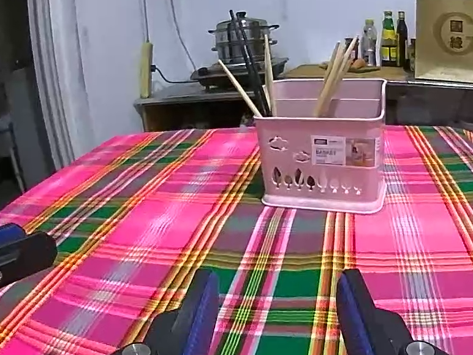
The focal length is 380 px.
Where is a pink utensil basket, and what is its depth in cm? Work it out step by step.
Position in the image: (319, 163)
Edges: (259, 145), (382, 146)
Apparent size = sqrt((382 - 259)**2 + (146 - 145)**2) = 123 px
Physical size ~ 14.1 cm
Distance = focal length * physical size / apparent size = 380 * 14.1 / 123 = 43.6 cm
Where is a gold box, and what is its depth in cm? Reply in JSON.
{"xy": [455, 27], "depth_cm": 110.0}
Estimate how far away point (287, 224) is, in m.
0.408
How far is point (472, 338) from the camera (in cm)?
23.0
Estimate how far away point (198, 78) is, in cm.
143.2
